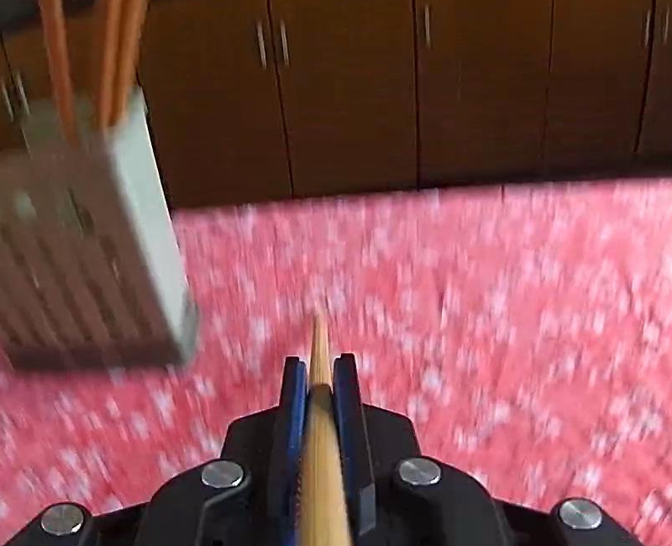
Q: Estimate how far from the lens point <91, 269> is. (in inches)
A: 9.2 inches
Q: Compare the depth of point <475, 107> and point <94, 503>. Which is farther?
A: Point <475, 107>
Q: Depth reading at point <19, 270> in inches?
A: 9.1 inches
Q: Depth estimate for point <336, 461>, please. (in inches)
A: 3.5 inches
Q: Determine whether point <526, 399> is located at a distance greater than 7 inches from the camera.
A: Yes
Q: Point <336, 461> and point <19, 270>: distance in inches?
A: 8.6 inches
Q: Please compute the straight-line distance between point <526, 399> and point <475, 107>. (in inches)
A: 50.9 inches
